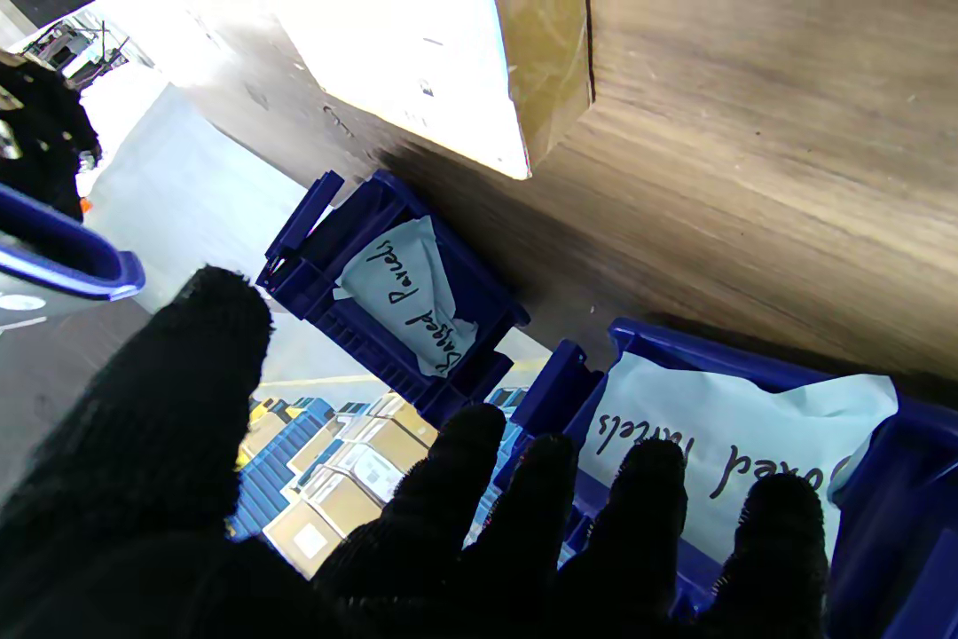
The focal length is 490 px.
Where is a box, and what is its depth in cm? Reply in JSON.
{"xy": [467, 69], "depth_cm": 15.3}
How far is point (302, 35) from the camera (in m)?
0.206
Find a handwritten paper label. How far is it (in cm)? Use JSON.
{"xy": [391, 280], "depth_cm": 40.5}
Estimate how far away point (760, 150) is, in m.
0.160
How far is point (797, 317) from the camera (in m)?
0.216
